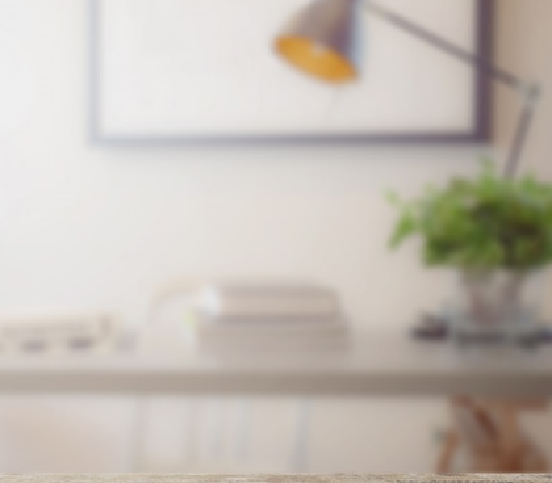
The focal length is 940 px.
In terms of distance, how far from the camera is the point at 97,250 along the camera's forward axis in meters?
2.36

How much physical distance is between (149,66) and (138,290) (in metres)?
0.56

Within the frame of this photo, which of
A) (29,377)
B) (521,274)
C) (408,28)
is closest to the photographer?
(29,377)

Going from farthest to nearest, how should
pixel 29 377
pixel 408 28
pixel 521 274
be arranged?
pixel 408 28 > pixel 521 274 > pixel 29 377

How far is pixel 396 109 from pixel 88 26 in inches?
30.6

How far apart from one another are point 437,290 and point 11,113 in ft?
3.78

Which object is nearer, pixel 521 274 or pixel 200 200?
pixel 521 274

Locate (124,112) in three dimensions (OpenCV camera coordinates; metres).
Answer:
(-0.37, -0.32, 2.31)

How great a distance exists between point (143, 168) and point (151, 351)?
865mm

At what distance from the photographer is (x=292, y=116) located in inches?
91.3

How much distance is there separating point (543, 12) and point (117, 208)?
1.13 meters

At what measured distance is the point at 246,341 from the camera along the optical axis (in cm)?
161

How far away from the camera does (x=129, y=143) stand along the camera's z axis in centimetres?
232

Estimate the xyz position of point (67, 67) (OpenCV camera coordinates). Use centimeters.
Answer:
(-52, -43, 232)

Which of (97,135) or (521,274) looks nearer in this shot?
(521,274)

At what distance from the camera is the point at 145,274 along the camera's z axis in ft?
7.76

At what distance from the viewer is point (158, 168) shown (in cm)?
234

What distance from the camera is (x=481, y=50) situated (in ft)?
7.47

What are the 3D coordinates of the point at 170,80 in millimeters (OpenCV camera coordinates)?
(-261, -395, 2315)

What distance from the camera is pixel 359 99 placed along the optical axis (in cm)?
232

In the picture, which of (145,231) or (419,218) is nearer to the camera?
(419,218)

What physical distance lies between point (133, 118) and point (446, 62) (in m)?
0.77

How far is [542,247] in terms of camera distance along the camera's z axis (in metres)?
1.62
